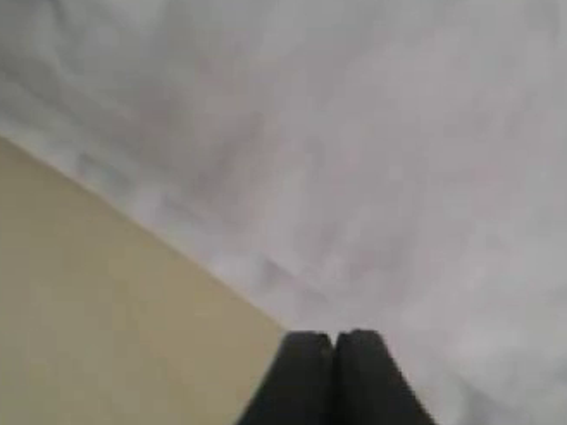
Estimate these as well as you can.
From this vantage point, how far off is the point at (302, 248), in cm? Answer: About 17.0 centimetres.
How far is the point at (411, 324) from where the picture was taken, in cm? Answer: About 16.6 centimetres.
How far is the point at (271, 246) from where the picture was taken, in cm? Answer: About 17.3 centimetres.
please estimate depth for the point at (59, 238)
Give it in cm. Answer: About 19.4 centimetres.
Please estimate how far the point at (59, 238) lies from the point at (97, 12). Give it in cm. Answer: About 5.2 centimetres.
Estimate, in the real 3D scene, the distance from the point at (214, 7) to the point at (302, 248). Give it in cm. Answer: About 5.1 centimetres.
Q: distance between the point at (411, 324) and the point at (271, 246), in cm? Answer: About 3.2 centimetres.
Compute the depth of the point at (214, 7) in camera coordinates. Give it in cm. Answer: About 16.6 centimetres.
